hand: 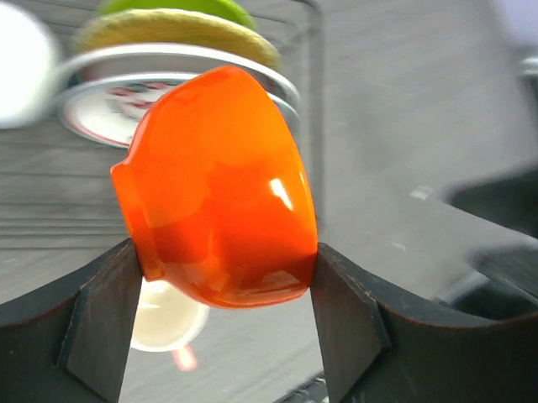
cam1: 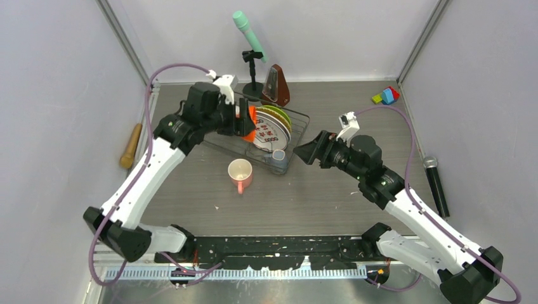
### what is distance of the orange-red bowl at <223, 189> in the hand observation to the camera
Around 12.0 cm.

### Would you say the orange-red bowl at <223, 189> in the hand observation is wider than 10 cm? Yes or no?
No.

